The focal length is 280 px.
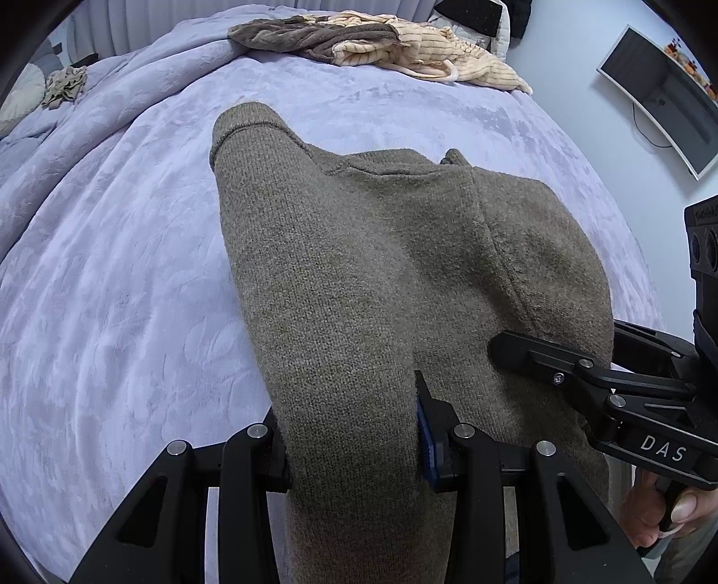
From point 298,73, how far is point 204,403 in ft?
1.754

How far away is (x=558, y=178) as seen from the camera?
15.33 inches

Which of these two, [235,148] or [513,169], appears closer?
[235,148]

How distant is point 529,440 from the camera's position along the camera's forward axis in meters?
0.107

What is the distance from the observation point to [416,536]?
73 millimetres

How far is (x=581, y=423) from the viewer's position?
97 mm

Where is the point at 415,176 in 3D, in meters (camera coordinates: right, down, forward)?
(0.032, -0.076, 0.148)

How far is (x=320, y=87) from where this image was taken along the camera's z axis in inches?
13.65

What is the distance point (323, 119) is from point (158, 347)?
33.4 centimetres

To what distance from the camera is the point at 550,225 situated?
0.387ft

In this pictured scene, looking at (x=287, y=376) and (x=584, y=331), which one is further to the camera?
(x=584, y=331)

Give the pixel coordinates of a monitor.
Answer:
(660, 99)

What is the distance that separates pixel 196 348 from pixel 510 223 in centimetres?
21.8

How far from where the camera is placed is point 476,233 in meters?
0.122

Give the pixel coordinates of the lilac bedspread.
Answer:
(112, 269)

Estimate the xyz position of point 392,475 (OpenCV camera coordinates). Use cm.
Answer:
(1.0, 5.1, 7.3)

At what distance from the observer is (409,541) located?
0.071 m

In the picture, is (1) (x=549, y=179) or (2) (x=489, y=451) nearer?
(2) (x=489, y=451)

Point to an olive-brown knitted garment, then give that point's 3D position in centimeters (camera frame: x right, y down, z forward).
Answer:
(359, 251), at (-0.1, -2.0, 9.9)

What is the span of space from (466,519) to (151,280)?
0.868ft
